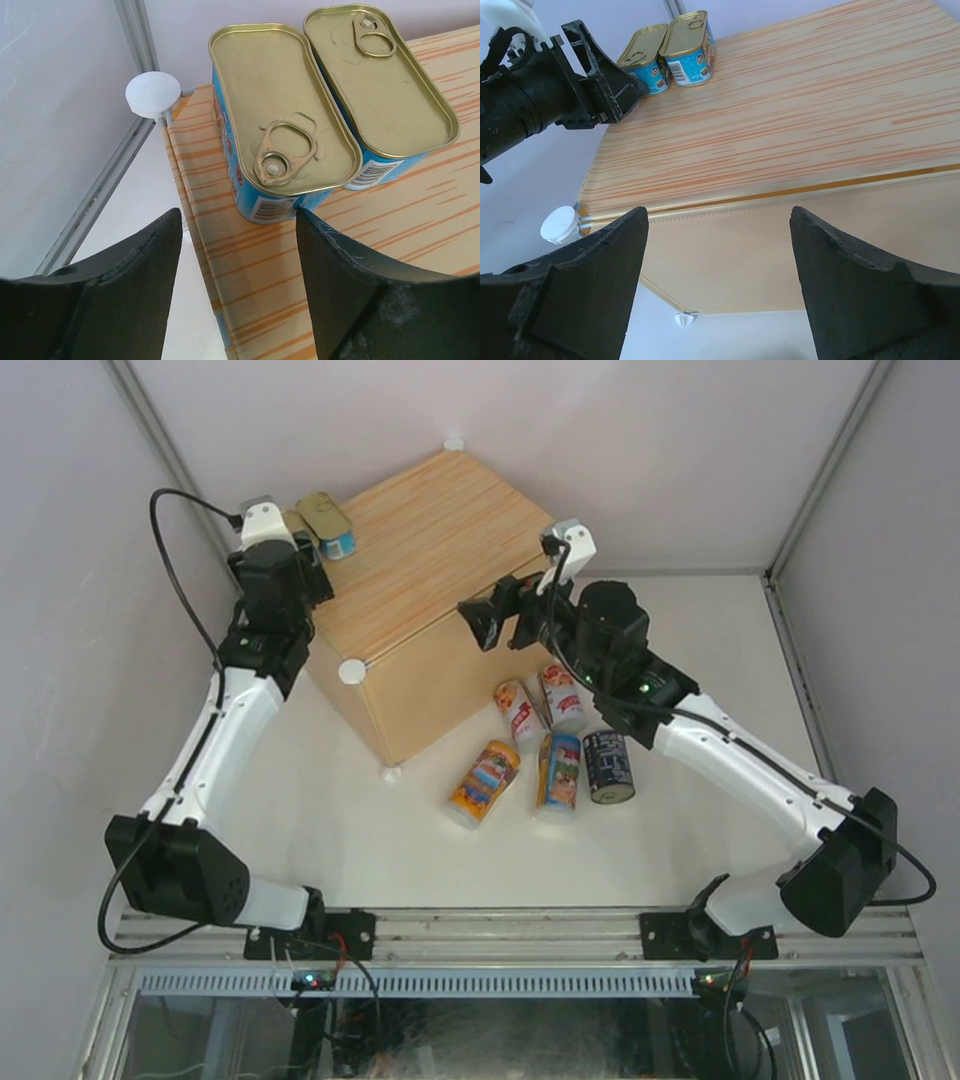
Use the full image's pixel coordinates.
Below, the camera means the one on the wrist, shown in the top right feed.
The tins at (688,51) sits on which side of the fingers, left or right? left
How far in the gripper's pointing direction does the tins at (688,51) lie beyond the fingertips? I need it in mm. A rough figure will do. 253
